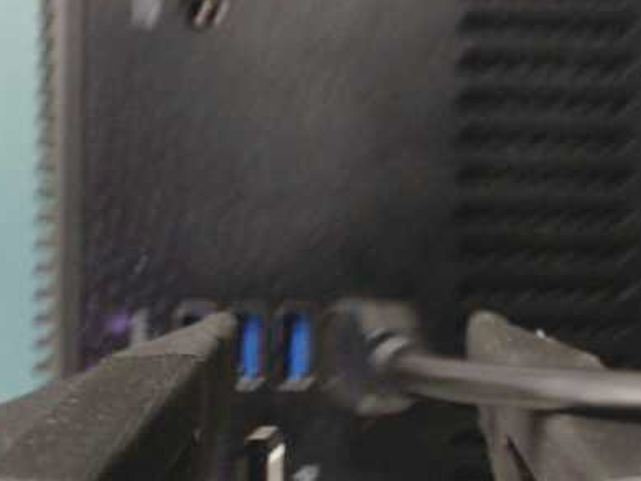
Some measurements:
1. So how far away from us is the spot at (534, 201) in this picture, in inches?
That's 7 inches.
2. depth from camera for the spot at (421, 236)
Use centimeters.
I'd estimate 19 centimeters.
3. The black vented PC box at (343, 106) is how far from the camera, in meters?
That's 0.19 meters.
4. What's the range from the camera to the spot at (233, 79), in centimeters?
I'd estimate 19 centimeters.
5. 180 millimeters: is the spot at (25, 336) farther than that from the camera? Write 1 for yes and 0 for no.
1
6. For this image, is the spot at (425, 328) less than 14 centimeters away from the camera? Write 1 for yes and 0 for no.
0
